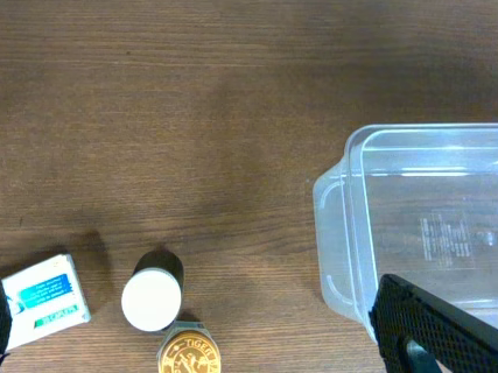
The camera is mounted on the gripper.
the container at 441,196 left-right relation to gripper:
Right.
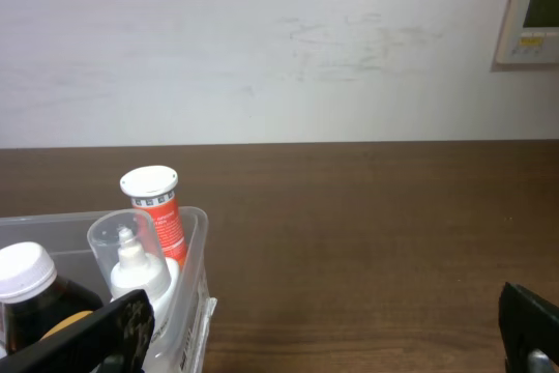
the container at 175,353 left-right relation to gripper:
Left.
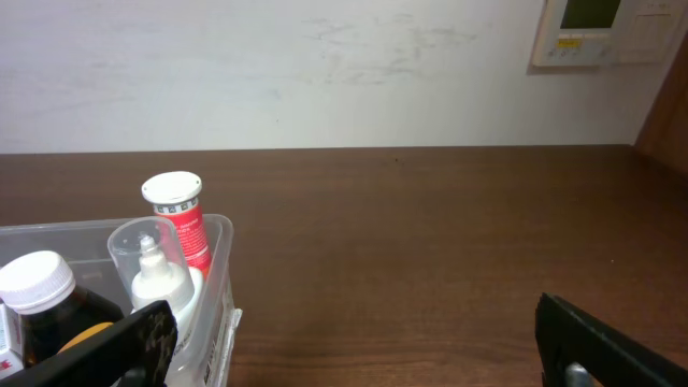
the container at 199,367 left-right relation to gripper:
Left.
